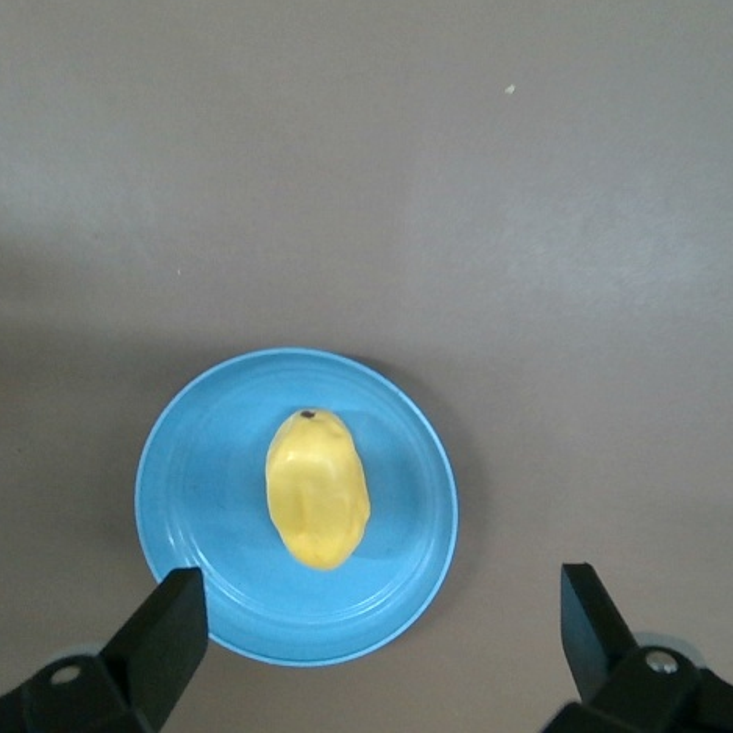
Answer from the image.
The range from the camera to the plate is 38.2 centimeters.
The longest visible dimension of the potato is 8.8 centimeters.
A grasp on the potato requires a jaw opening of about 5.2 centimeters.
